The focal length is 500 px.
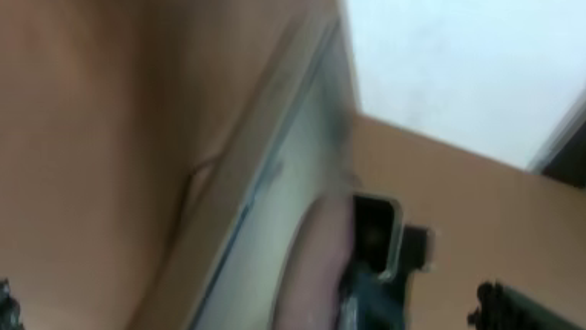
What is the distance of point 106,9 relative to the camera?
33.9cm

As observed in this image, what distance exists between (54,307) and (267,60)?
37.0 cm

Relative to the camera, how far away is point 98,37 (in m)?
0.343

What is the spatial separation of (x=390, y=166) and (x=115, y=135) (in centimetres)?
77.3

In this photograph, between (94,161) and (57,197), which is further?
(94,161)

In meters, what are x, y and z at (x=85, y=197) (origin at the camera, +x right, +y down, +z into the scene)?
(-0.169, 0.026, 0.396)

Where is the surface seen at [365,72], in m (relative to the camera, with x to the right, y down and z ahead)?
(0.137, -0.177, 0.958)

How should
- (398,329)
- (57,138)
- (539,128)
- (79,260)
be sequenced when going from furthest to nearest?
1. (539,128)
2. (79,260)
3. (57,138)
4. (398,329)

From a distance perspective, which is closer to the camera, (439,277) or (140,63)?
(140,63)

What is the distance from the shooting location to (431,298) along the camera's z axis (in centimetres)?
99.2

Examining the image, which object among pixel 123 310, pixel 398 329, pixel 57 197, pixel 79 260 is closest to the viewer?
pixel 398 329

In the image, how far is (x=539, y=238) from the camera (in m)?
0.978

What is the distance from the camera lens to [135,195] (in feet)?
1.523

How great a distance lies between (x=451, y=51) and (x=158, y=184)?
503 millimetres

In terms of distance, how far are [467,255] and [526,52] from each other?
44.7cm

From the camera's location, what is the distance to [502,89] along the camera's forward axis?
0.808 meters

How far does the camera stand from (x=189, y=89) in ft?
1.576

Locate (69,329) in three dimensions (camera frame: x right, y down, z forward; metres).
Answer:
(-0.203, 0.149, 0.447)

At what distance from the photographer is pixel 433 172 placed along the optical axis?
41.91 inches

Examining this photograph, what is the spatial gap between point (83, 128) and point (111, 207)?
0.319 ft

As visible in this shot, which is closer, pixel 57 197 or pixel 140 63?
pixel 57 197

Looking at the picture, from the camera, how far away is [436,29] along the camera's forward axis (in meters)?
0.731

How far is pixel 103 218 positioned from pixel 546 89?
0.652 meters
